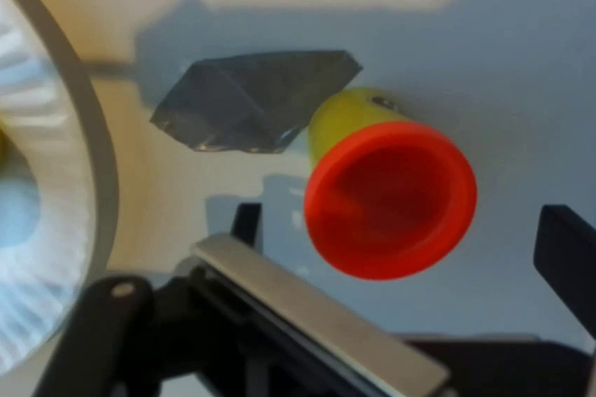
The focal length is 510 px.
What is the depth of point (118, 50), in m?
0.17
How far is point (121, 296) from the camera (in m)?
0.10
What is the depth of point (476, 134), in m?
0.20
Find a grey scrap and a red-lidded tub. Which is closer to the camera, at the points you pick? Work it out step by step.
Grey scrap: pixel (256, 101), depth ≈ 18.7 cm
Red-lidded tub: pixel (383, 190), depth ≈ 14.7 cm
Compare the depths: 14.7 < 18.7
Closer to the camera: red-lidded tub
